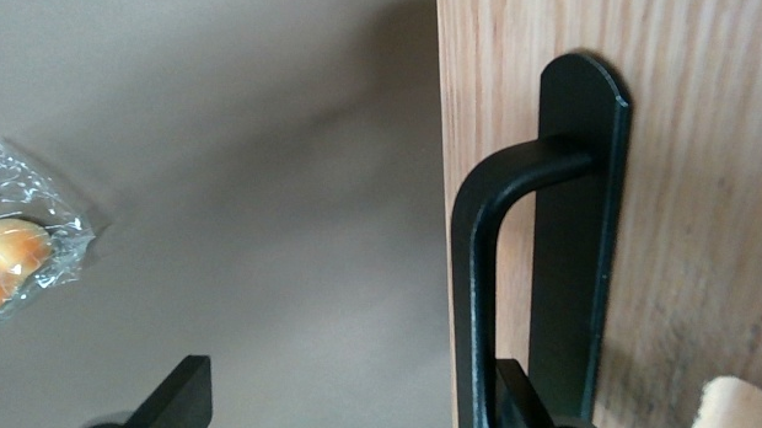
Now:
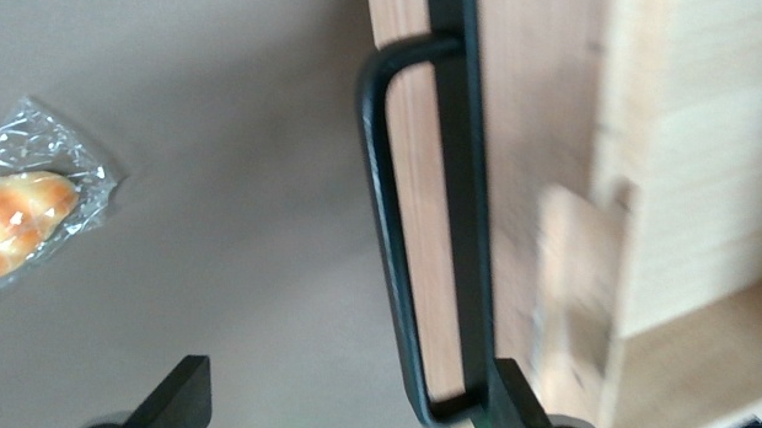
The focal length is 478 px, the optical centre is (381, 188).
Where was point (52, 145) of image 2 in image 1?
[25, 192]
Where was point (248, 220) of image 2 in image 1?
[240, 273]
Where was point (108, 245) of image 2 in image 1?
[84, 298]
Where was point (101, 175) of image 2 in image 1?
[78, 227]
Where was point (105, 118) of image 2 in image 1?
[86, 164]
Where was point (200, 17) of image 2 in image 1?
[198, 58]
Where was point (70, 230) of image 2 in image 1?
[41, 283]
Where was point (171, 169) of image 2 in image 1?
[158, 218]
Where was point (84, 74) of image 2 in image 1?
[65, 116]
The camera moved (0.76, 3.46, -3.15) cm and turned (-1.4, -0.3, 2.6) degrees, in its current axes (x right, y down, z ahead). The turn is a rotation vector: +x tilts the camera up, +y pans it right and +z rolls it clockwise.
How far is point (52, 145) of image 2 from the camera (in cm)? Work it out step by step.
Match in image 1: (25, 192)
Lens distortion: small
Corrected for the turn = (25, 192) rotated by (1.4, 0.3, -2.6) degrees = (29, 196)
Disparity in y = 196 - 145 = 51 px
Pixels from centre = 196 - 188 = 8 px
Depth = (focal length * move down - pixels from centre * move ahead) / disparity = (478 * 3.46 - 8 * (-3.15)) / 51 = (1653.88 - (-25.2)) / 51 = 1679.08 / 51 = 32.9 cm
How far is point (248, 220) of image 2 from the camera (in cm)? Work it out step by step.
Match in image 1: (240, 273)
Lens distortion: small
Corrected for the turn = (240, 273) rotated by (1.4, 0.3, -2.6) degrees = (247, 267)
Disparity in y = 267 - 220 = 47 px
Pixels from centre = 267 - 188 = 79 px
Depth = (focal length * move down - pixels from centre * move ahead) / disparity = (478 * 3.46 - 79 * (-3.15)) / 47 = (1653.88 - (-248.85)) / 47 = 1902.73 / 47 = 40.5 cm
